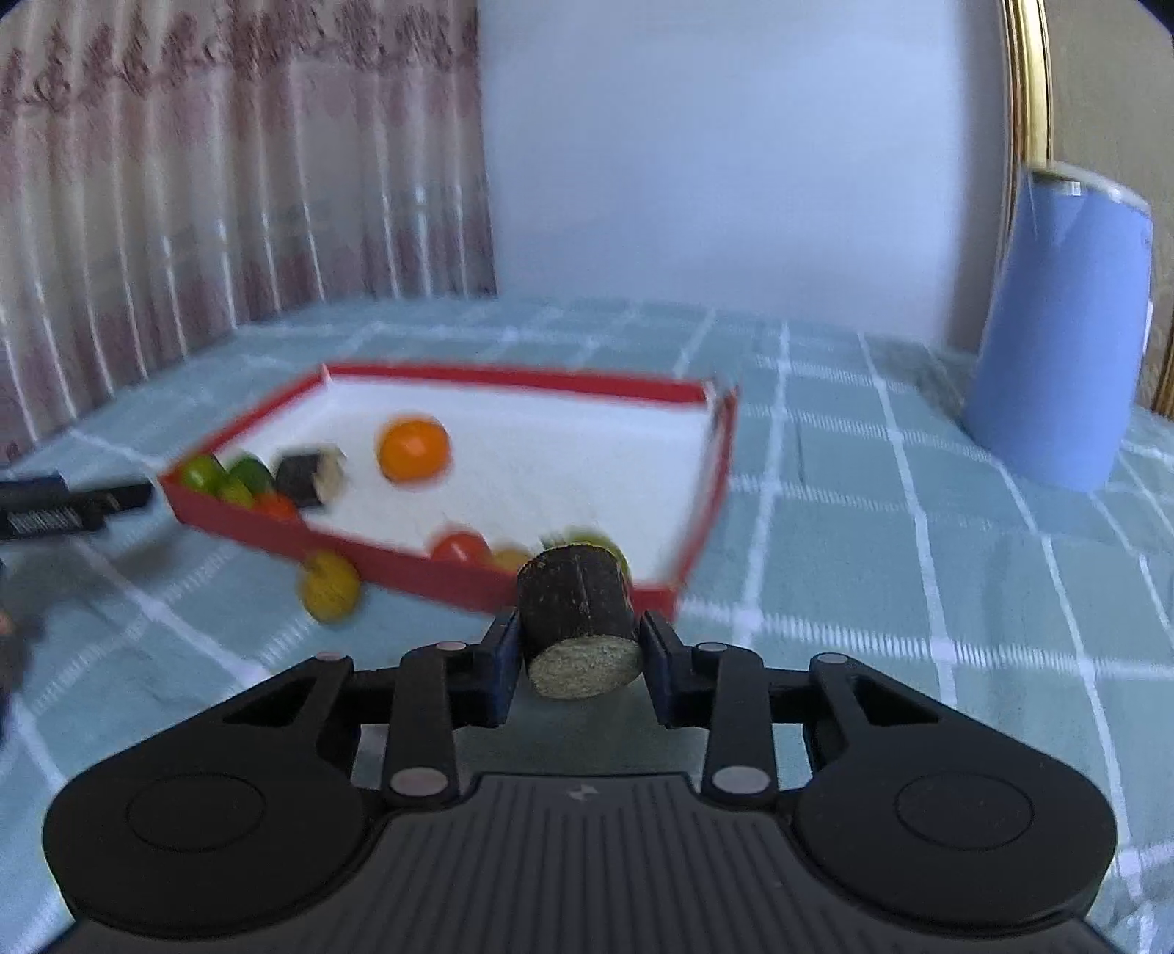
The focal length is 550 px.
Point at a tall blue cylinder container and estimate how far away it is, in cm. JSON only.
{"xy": [1049, 402], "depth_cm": 27.4}
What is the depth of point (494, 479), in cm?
31.3
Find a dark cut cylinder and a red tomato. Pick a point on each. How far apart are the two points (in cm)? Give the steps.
Dark cut cylinder: pixel (580, 650), depth ≈ 11.8 cm
Red tomato: pixel (458, 544), depth ≈ 22.9 cm
Gap in the image plane ≈ 5.3 cm
Depth gap = 22.9 - 11.8 = 11.1 cm
Straight-line distance = √(gap in the image plane² + depth gap²) = √(5.3² + 11.1²) = 12.3 cm
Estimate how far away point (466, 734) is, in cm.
17.5
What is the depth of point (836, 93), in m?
0.727
